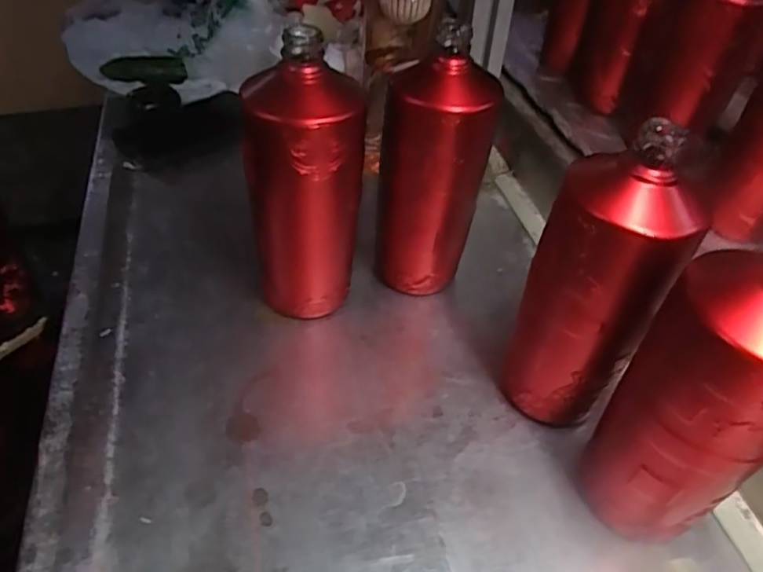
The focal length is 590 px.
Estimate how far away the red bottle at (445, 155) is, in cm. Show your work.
Opposite edges: (461, 22), (399, 292)
Physical size ≈ 22.5 cm
Size in pixels = sqrt((461 - 399)^2 + (292 - 22)^2) = 277 px
Distance = focal length * physical size / size in pixels = 590 * 22.5 / 277 = 47.9 cm
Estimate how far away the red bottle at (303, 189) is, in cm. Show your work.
Opposite edges: (299, 24), (312, 318)
Physical size ≈ 22.4 cm
Size in pixels = sqrt((312 - 299)^2 + (318 - 24)^2) = 294 px
Distance = focal length * physical size / size in pixels = 590 * 22.4 / 294 = 45.0 cm
